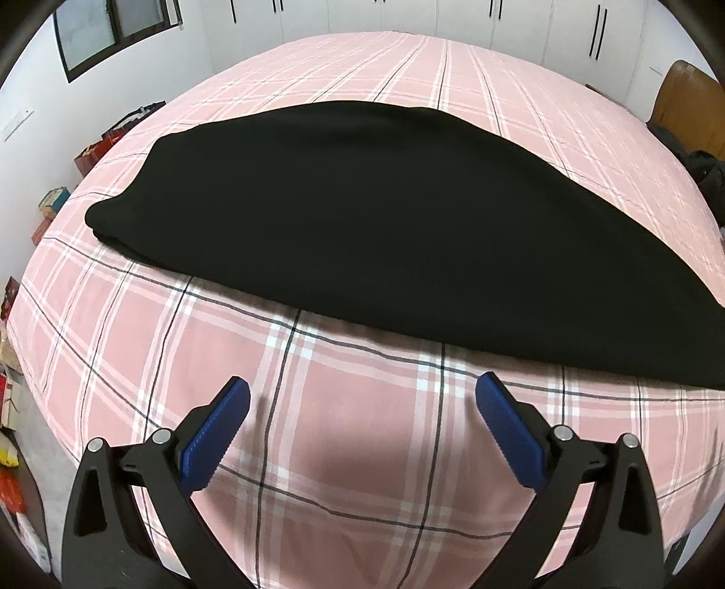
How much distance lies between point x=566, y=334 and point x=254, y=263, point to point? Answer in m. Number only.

0.189

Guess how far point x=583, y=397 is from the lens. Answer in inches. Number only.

4.7

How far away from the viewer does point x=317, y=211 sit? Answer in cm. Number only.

16.5

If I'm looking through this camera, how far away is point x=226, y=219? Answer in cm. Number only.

17.1

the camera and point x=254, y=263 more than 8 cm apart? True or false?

true

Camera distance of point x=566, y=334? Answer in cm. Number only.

12.9

